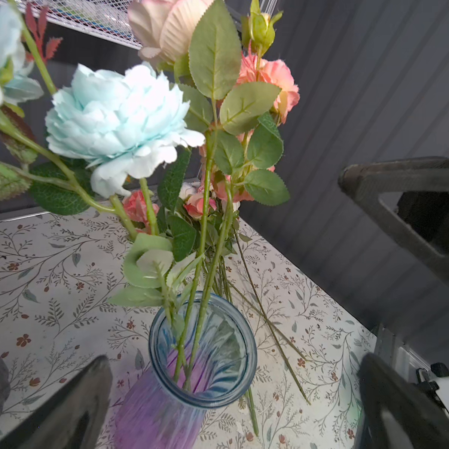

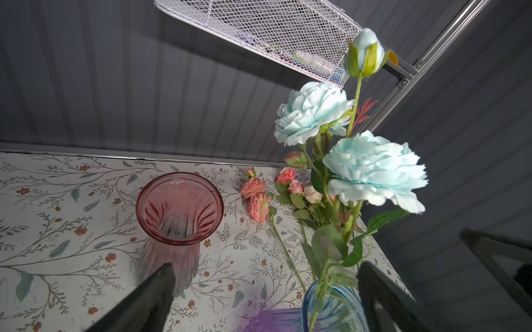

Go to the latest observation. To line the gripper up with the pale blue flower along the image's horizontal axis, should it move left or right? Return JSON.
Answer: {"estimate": "right"}
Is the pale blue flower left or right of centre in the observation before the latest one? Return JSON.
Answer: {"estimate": "left"}
